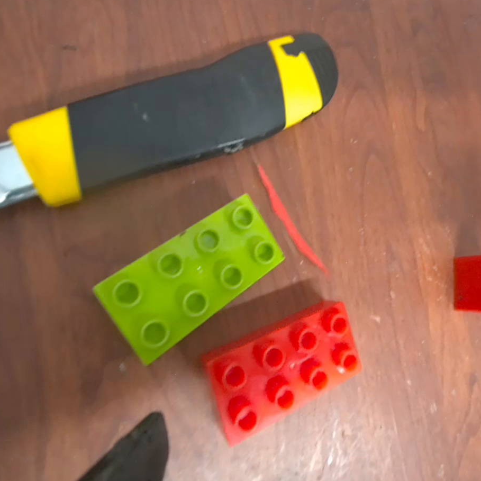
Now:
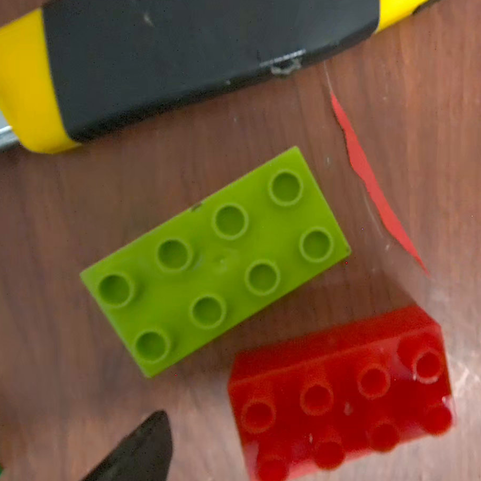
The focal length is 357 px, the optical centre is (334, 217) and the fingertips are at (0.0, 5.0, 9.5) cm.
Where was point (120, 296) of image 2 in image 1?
[131, 297]
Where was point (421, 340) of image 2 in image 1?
[334, 311]
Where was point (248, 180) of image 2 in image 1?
[219, 213]
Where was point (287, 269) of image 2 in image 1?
[247, 269]
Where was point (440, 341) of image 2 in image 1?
[345, 312]
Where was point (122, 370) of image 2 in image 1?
[102, 384]
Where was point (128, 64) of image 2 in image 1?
[131, 143]
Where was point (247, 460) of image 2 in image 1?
[225, 420]
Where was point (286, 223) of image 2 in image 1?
[245, 239]
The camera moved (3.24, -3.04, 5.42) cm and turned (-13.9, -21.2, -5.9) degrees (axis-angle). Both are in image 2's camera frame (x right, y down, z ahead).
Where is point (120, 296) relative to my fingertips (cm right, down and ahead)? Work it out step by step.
In image 1: (131, 297)
Lens distortion: small
Corrected for the turn = (131, 297) rotated by (13.9, 21.2, 5.9) degrees = (281, 192)
Shift in x = 281 - 120 = 161 px
Pixels from centre = 281 - 334 = -53 px
Depth = (focal length × move right - pixels from centre × move ahead) / shift = (357 × 3.24 - (-53) × 5.42) / 161 = (1156.68 - (-287.26)) / 161 = 1443.94 / 161 = 9.0 cm
Right of the camera ≈ -5.4 cm
Down from the camera ≈ 1.8 cm
From the fingertips = (right, down, depth) - fingertips = (-5.4, 1.8, 9.0) - (0.0, 5.0, 9.5) = (-5.4, -3.2, -0.5) cm
If I closed now, would that point be between the fingertips? no
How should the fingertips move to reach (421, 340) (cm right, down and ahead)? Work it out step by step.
In image 1: (334, 311)
Lens distortion: small
Corrected for the turn = (334, 311) rotated by (13.9, 21.2, 5.9) degrees = (465, 231)
Shift in y = 231 - 340 = -109 px
Pixels from centre = 231 - 217 = 14 px
Depth = (focal length × move down - pixels from centre × move ahead) / shift = (357 × (-3.04) - 14 × 5.42) / (-109) = (-1085.28 - 75.88) / (-109) = -1161.16 / (-109) = 10.7 cm
Right of the camera ≈ 2.6 cm
Down from the camera ≈ 3.4 cm
From the fingertips = (right, down, depth) - fingertips = (2.6, 3.4, 10.7) - (0.0, 5.0, 9.5) = (2.6, -1.6, 1.2) cm
If I closed now, would that point be between the fingertips? no
